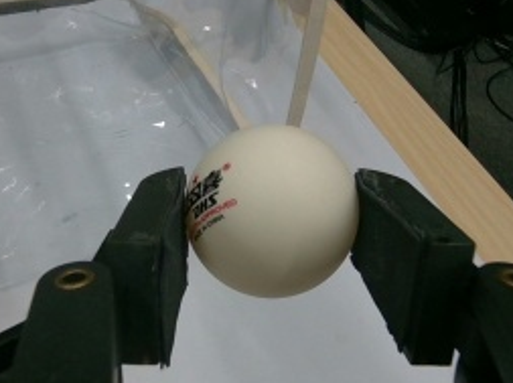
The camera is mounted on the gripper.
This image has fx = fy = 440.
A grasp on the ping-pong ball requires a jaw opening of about 34 mm.
